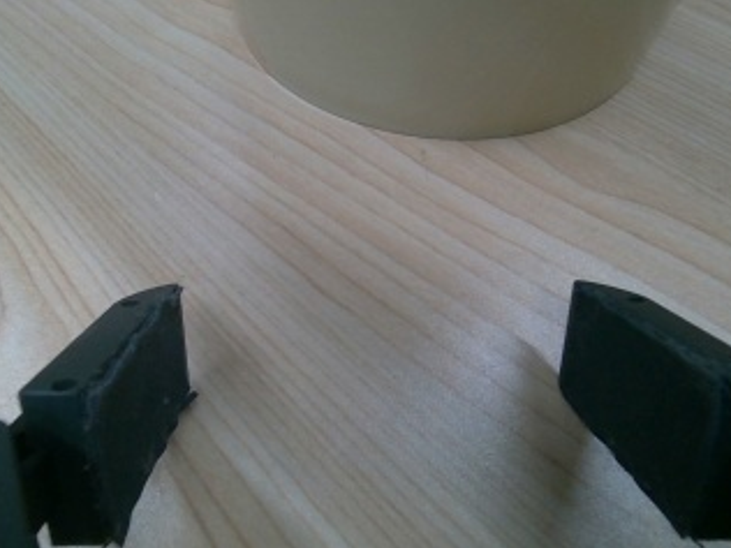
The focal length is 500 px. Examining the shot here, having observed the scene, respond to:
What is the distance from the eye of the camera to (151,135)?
0.133 meters

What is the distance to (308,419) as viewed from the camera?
0.323ft

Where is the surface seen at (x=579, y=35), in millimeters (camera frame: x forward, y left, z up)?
(116, -48, 53)

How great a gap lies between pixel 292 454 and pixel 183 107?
0.329 feet

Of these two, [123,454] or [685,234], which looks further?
[685,234]

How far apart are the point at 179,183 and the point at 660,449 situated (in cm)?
11.4

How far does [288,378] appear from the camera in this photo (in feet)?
0.336

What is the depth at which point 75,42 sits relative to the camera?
0.493ft

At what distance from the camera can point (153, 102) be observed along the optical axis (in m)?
0.139

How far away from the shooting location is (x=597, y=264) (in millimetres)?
121

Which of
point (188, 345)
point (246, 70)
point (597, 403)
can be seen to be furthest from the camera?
point (246, 70)

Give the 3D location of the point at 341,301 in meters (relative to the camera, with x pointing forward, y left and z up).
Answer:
(0.112, 0.006, -0.006)

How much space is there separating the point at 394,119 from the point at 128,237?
74 millimetres

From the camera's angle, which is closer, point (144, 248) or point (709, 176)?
point (144, 248)

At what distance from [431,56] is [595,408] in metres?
0.082

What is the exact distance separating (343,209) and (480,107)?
0.141ft

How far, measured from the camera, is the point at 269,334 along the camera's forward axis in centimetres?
10.7

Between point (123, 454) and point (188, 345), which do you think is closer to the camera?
point (123, 454)

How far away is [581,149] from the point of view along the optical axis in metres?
0.139

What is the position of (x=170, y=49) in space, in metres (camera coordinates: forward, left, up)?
(0.151, 0.061, 0.069)

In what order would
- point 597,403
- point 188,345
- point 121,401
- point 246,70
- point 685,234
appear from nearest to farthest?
1. point 121,401
2. point 597,403
3. point 188,345
4. point 685,234
5. point 246,70

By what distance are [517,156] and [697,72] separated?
6.9cm

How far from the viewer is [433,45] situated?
4.49 inches
